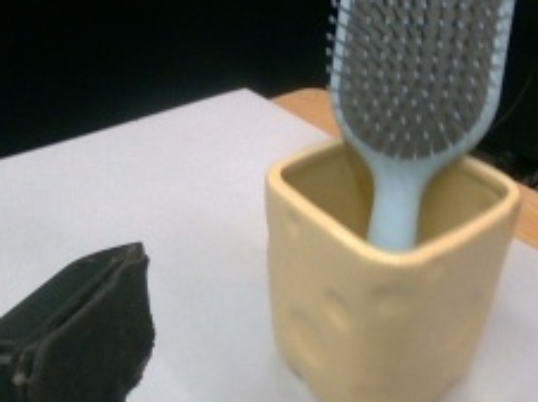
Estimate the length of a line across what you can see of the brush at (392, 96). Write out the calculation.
Actual span ≈ 6.6 cm
Edges: (329, 89), (497, 110)
Span in the image = √((497 − 329)² + (110 − 89)²) = 169 px
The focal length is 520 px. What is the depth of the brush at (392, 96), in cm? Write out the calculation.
Distance from the camera = focal length × actual span ÷ span in the image = 520 × 6.6 ÷ 169 = 20.3 cm
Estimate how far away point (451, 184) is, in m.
0.229
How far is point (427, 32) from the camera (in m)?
0.194
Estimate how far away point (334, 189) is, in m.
0.241
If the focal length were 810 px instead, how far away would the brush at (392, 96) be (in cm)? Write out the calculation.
Distance from the camera = focal length × actual span ÷ span in the image = 810 × 6.6 ÷ 169 = 31.6 cm
